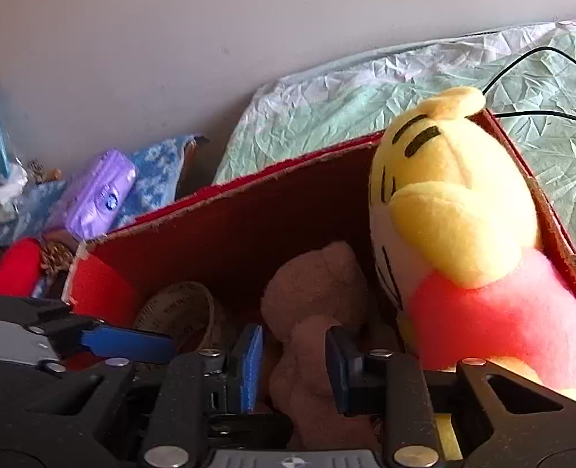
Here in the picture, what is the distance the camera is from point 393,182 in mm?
172

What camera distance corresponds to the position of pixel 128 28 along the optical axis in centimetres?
60.7

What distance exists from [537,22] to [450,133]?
1.601ft

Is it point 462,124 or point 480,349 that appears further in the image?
point 462,124

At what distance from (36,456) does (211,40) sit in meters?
0.654

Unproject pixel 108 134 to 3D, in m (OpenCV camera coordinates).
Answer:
(-0.365, -0.200, 0.796)

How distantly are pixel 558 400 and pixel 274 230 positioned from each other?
0.232 meters

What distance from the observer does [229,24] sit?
1.901ft

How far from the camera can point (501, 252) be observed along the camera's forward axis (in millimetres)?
133

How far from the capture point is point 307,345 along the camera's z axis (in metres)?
0.213

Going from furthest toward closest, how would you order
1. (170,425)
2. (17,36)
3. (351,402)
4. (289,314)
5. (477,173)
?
(17,36)
(289,314)
(477,173)
(351,402)
(170,425)

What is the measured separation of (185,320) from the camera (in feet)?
1.167

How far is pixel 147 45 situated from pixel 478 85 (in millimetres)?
511

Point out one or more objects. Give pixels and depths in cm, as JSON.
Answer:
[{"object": "teddy bear", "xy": [312, 310], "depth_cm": 23.2}, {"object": "purple pack", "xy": [98, 196], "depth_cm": 56.8}, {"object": "green sheet", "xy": [352, 99], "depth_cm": 51.5}, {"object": "box", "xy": [238, 224], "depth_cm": 28.3}]

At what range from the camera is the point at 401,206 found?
144mm

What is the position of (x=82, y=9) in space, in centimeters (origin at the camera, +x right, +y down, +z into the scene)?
(-34.7, -37.6, 58.3)

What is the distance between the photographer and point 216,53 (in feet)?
2.045

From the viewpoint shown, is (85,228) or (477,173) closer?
(477,173)
